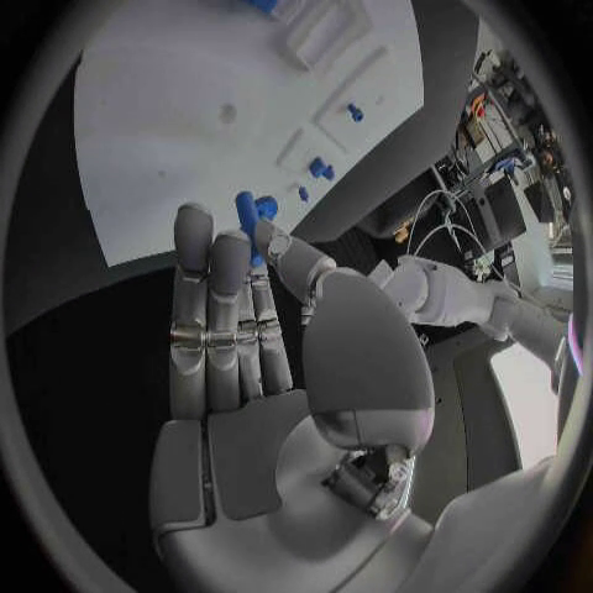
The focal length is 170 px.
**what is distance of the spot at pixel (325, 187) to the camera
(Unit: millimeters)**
307 mm from the camera.

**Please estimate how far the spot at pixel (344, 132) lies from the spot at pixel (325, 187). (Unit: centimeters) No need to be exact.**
Around 12 cm.

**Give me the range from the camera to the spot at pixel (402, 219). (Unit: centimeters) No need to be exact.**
About 115 cm.

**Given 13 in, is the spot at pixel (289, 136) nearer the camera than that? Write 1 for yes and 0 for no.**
1

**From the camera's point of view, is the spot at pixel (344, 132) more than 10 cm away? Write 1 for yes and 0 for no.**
1

